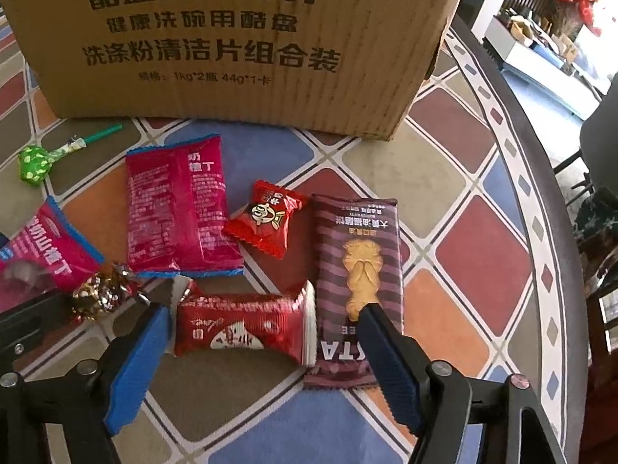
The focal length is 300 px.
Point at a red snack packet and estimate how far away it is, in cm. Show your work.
Position in the image: (258, 322)
Edge pixels: (175, 320), (316, 323)
Size in the image = sqrt((316 - 175)^2 + (323 - 320)^2) = 141 px
Real size: about 5.6 cm
Depth = focal length * real size / size in the image = 300 * 5.6 / 141 = 11.9 cm
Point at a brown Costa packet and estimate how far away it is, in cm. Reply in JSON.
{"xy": [356, 233], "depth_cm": 13.6}
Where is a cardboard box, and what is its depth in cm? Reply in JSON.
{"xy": [274, 7], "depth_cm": 10.1}
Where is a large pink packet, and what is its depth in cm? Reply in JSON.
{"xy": [177, 198], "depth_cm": 13.5}
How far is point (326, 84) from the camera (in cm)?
13.6
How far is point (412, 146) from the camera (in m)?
0.18
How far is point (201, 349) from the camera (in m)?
0.11
